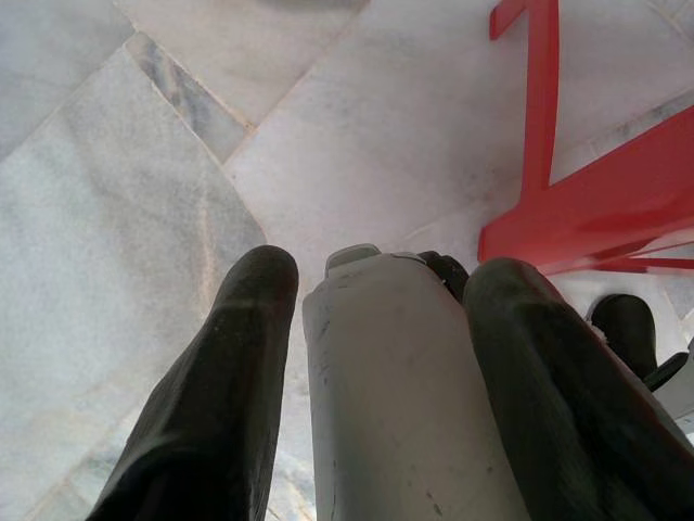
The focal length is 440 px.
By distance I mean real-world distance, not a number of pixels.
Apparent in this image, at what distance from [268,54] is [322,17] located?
8.0 cm

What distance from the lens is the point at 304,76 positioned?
20.99 inches

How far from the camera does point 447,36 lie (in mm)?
526

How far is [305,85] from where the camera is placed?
0.53 m

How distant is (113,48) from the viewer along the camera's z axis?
1.805ft

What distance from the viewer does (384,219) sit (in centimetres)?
53.2

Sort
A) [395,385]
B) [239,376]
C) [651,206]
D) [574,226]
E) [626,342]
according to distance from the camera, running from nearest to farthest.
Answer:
1. [239,376]
2. [395,385]
3. [651,206]
4. [574,226]
5. [626,342]

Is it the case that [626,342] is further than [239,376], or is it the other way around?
[626,342]

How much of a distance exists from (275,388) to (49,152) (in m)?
0.62

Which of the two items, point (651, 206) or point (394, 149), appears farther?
point (394, 149)

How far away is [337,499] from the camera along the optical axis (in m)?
0.09

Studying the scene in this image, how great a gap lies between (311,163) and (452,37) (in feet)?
0.75

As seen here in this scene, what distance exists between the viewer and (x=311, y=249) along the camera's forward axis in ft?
1.76

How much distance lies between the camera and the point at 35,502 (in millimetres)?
514

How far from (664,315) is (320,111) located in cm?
47.5

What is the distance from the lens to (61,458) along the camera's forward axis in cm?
52.0

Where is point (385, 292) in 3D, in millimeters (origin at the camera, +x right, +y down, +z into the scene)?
(11, 13, 145)

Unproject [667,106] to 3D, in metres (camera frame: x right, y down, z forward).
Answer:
(0.378, -0.175, 0.519)

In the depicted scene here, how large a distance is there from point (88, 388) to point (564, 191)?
0.57m

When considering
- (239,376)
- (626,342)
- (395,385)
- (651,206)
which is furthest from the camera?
(626,342)

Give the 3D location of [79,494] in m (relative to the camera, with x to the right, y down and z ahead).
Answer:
(-0.327, 0.290, 0.516)

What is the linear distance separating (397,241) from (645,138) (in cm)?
32.1

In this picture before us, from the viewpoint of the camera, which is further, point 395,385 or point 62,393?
point 62,393
